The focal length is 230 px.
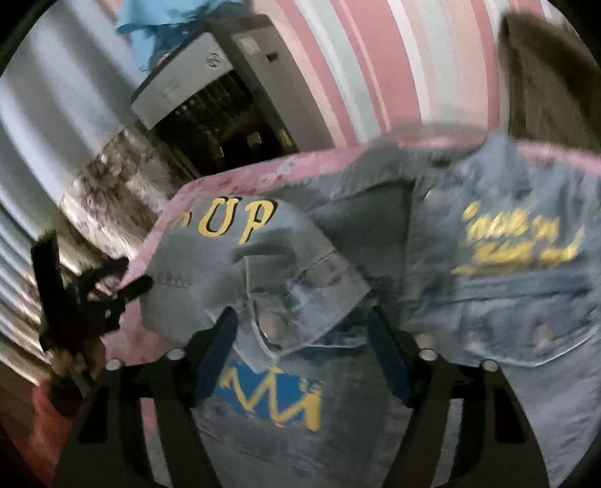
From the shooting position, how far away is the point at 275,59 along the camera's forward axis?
45.7 cm

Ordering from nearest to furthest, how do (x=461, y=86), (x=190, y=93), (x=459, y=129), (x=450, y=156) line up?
1. (x=450, y=156)
2. (x=190, y=93)
3. (x=461, y=86)
4. (x=459, y=129)

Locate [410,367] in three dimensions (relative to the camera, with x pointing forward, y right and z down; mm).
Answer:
(66, 39, 43)

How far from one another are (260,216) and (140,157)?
65.6 centimetres

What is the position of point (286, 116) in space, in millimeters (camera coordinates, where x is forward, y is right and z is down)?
(497, -33, -306)

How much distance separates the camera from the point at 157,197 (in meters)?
0.635

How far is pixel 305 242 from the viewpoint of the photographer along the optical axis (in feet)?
0.558

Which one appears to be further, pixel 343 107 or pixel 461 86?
pixel 343 107

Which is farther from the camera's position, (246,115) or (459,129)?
(459,129)

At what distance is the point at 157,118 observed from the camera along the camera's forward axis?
0.457 metres

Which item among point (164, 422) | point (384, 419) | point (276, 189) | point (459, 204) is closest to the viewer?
point (164, 422)

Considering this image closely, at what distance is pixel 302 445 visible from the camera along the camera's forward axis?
110 mm

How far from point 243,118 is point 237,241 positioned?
0.386 meters

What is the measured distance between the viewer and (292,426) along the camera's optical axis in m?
0.122

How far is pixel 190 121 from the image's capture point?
46.6 centimetres

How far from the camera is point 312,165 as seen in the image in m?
0.311

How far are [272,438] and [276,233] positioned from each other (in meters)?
0.159

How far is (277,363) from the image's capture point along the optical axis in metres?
0.155

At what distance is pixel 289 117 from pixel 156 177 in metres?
0.464

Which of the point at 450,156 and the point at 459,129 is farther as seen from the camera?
the point at 459,129

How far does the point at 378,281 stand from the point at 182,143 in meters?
0.620

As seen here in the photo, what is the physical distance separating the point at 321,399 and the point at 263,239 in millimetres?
131

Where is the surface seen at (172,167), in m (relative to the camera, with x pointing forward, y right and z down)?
(0.687, -0.444, -0.266)
